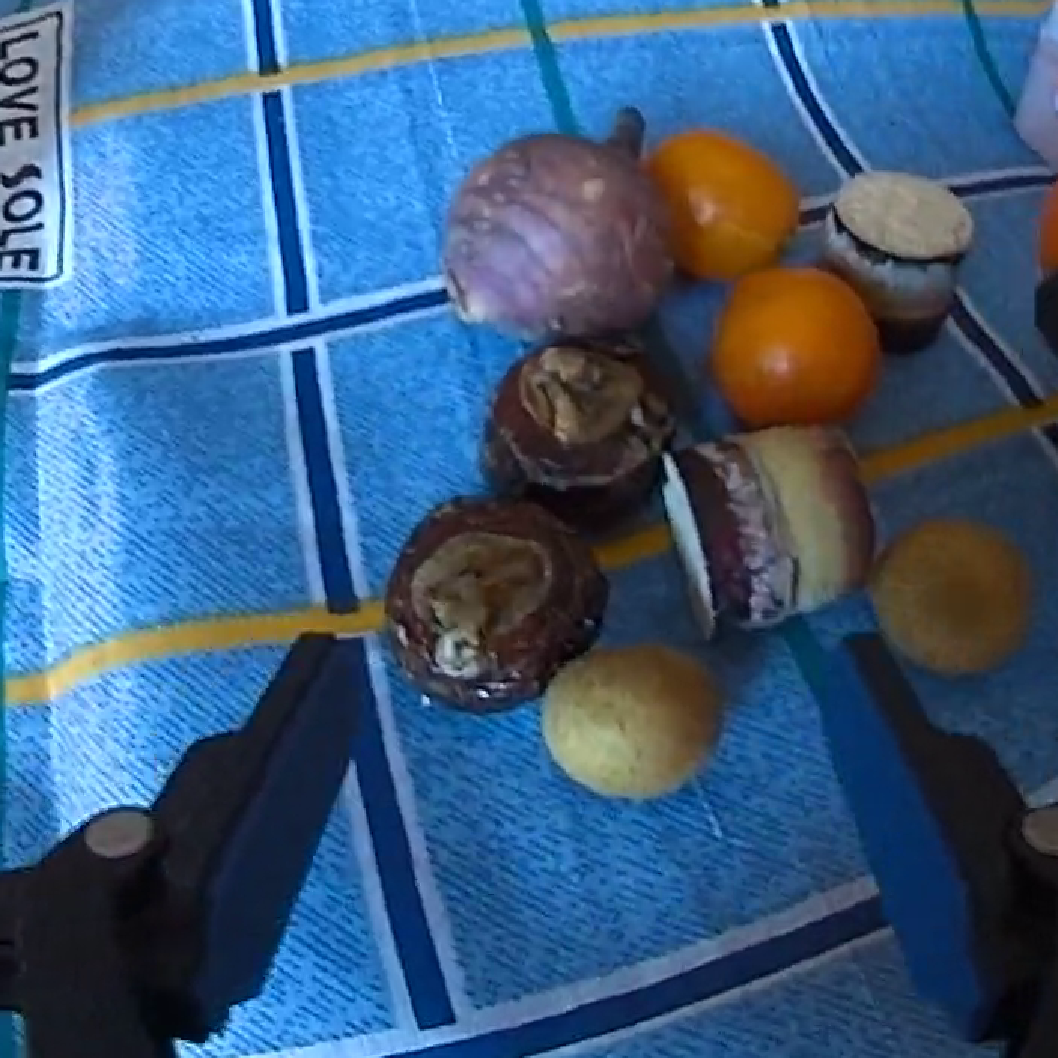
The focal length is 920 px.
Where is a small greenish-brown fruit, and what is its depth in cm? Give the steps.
Position in the image: (634, 715)
Endpoints: (542, 722), (721, 722)
Apparent span = 721 − 542 = 179 px
Actual span ≈ 2.7 cm
Distance from the camera = focal length × actual span ÷ apparent span = 920 × 2.7 ÷ 179 = 13.9 cm
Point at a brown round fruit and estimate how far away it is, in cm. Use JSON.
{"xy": [953, 586], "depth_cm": 14.4}
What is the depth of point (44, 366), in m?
0.195
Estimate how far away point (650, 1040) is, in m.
0.111
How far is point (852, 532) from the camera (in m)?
0.143
